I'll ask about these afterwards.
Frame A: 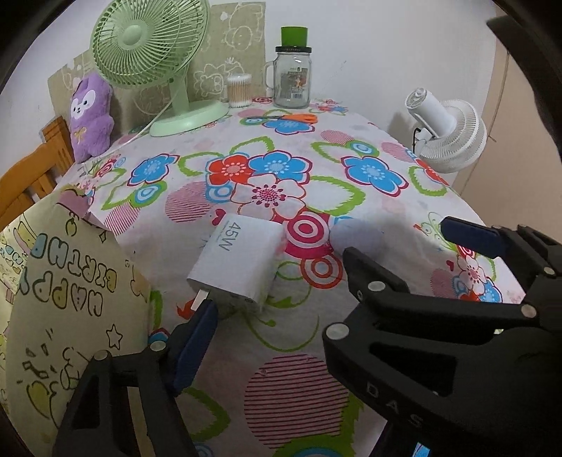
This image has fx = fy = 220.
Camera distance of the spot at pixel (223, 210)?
About 18.4 cm
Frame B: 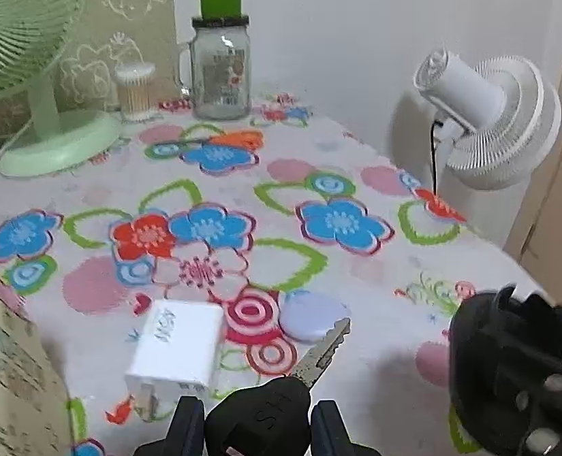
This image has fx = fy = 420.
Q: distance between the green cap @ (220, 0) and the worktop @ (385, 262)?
About 37.1 cm
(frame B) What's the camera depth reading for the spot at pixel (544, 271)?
About 117.9 cm
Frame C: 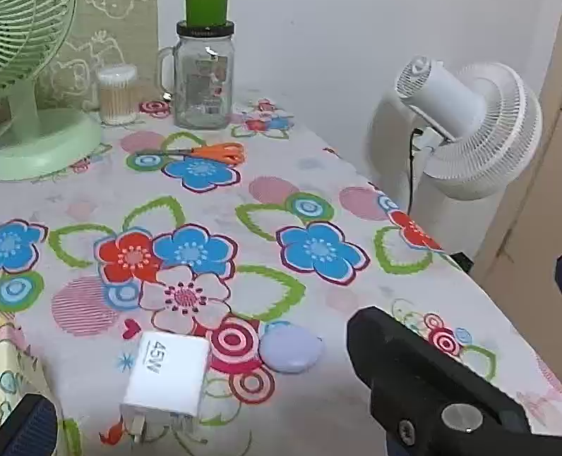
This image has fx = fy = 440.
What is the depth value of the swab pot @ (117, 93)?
About 53.2 cm
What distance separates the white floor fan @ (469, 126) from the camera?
About 72.7 cm
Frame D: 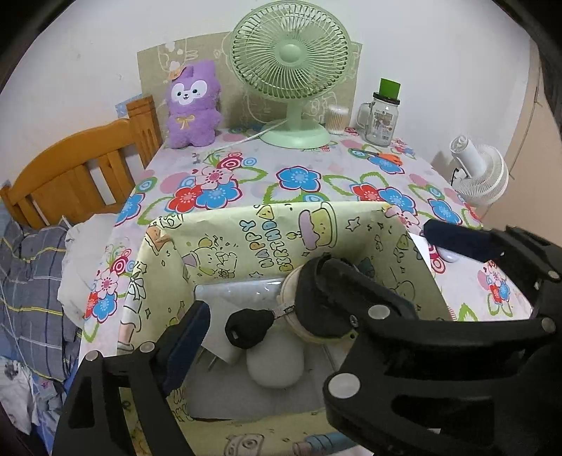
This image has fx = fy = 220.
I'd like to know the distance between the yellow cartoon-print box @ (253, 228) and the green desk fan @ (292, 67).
About 30.7 cm
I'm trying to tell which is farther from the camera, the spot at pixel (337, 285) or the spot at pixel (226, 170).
The spot at pixel (226, 170)
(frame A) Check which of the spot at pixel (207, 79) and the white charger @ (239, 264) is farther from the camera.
The spot at pixel (207, 79)
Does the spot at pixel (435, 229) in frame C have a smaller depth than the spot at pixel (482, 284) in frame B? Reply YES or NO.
NO
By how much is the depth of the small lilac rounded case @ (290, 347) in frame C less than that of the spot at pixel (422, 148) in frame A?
23.5 cm
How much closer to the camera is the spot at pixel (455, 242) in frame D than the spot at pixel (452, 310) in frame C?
24.3 cm
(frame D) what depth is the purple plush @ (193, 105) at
About 37.4 cm
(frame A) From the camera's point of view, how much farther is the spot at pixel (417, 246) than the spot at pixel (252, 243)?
About 3.1 cm
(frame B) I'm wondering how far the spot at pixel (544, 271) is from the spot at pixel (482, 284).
About 112.6 cm
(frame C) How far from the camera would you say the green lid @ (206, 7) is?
About 47.1 cm
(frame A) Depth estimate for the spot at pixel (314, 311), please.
About 13.0 cm
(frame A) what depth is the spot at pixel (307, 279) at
About 14.5 cm
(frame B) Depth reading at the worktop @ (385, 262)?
About 31.9 cm
